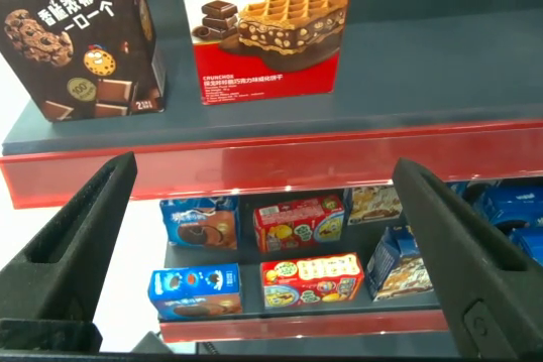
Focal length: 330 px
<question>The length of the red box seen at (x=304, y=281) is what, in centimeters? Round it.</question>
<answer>Around 15 centimeters, longest side.</answer>
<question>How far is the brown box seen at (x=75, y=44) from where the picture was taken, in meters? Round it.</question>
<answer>Maybe 0.25 meters.</answer>
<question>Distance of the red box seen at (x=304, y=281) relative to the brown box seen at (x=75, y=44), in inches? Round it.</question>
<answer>It's about 17 inches.</answer>
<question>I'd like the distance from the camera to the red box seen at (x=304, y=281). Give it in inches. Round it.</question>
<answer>That's 20 inches.</answer>
